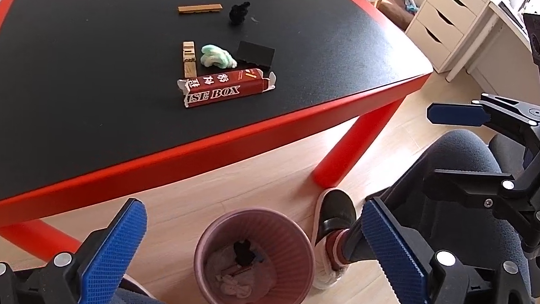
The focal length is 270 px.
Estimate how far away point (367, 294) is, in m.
0.58
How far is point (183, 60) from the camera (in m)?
0.26
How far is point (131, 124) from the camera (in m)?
0.21
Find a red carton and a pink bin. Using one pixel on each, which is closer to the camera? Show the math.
Red carton: pixel (228, 85), depth: about 24.3 cm
Pink bin: pixel (281, 238), depth: about 50.4 cm
Compare the depths: 24.3 < 50.4
Answer: red carton
